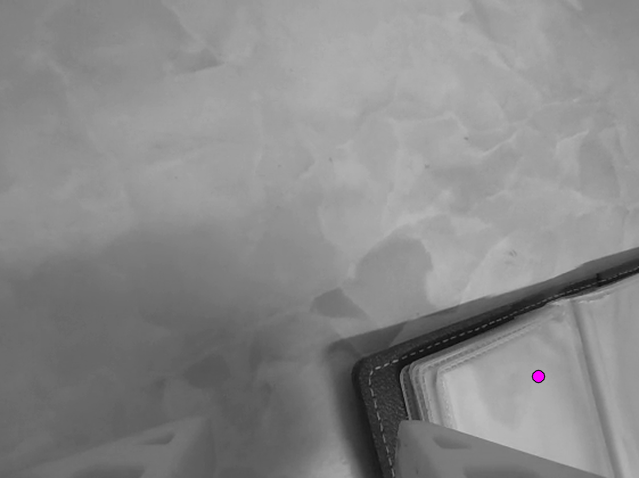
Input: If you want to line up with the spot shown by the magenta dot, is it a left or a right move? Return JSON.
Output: {"answer": "right"}
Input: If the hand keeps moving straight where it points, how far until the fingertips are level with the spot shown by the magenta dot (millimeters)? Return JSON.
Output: {"answer_mm": 34}
